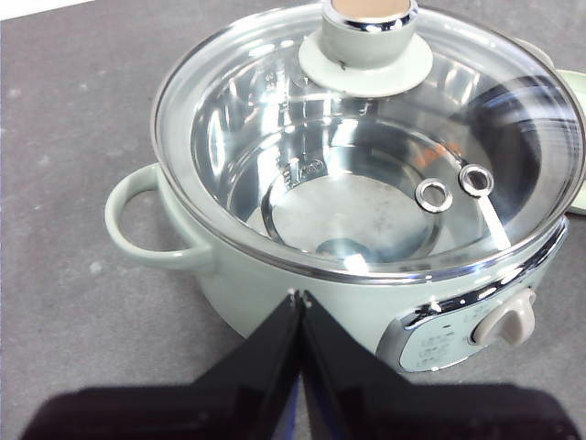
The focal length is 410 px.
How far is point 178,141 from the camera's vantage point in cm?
23.5

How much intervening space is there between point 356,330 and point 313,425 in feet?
0.329

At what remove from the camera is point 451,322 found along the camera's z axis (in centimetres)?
19.8

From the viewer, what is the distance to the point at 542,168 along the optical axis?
22.1cm

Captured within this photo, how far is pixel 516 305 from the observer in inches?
8.08

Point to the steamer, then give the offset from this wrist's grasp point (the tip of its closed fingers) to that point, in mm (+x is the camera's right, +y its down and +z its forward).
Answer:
(265, 283), offset (-16, 3, 63)

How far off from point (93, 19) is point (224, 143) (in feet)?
1.515

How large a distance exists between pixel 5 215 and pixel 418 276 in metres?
0.378

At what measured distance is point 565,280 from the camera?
32.7cm

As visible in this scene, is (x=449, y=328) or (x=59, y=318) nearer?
(x=449, y=328)

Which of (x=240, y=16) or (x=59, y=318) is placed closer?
(x=59, y=318)

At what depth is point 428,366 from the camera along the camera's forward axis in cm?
23.1

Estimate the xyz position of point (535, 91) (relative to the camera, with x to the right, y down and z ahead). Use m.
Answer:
(0.142, -0.078, 0.253)

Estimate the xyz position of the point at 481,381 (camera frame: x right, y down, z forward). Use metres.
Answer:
(0.122, 0.109, 0.282)

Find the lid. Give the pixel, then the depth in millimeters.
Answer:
[366, 146], 314 millimeters

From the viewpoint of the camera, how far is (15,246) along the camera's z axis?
1.175ft

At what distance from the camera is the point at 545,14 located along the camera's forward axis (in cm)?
58.4

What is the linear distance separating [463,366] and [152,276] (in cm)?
24.4

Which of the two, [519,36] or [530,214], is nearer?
[530,214]
